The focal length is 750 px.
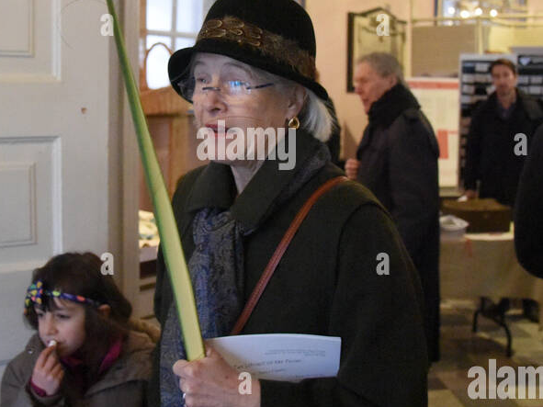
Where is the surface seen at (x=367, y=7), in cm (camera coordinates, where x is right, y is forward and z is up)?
(91, 720, 188)

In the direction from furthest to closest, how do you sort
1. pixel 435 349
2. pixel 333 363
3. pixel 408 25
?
1. pixel 408 25
2. pixel 435 349
3. pixel 333 363

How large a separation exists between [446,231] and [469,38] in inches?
128

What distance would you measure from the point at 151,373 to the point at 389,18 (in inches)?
248

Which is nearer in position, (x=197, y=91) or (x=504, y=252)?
(x=197, y=91)

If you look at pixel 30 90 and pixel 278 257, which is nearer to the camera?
pixel 278 257

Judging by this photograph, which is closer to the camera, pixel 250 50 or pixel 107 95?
pixel 250 50

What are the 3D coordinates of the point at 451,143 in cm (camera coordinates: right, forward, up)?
(152, 642, 51)

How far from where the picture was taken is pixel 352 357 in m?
1.10

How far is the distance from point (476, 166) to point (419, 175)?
1.88m

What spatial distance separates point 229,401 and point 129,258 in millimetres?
1040

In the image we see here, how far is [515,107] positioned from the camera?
5.12 m

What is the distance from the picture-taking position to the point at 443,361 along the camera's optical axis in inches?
177

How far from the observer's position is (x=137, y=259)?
6.71ft

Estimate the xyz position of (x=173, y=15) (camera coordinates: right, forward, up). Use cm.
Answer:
(-71, 538, 136)

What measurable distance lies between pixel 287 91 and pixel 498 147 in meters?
4.23

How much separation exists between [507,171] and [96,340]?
4.11m

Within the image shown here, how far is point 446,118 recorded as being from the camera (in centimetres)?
653

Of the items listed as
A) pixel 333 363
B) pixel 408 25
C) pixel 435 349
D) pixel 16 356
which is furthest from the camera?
pixel 408 25

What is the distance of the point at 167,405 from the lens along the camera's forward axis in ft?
3.91

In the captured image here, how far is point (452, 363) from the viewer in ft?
14.6

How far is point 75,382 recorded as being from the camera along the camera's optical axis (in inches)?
63.4

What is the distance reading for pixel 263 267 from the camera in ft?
3.88
